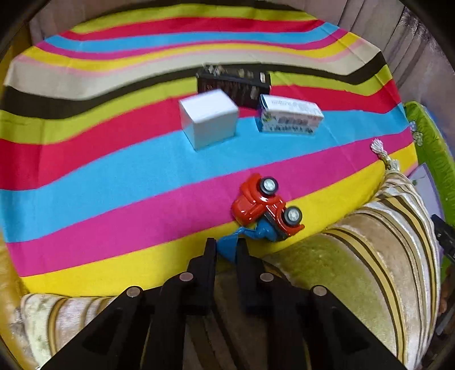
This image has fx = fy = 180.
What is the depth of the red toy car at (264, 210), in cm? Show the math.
Physical size ≈ 4.9 cm
Endpoints: (242, 183), (286, 237)
Size in pixels = √((286 − 242)² + (237 − 183)²) = 70 px
Distance = focal length × physical size / size in pixels = 180 × 4.9 / 70 = 12.6 cm
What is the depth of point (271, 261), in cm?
11.4
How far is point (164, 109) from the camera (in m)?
0.18
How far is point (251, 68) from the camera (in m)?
0.24
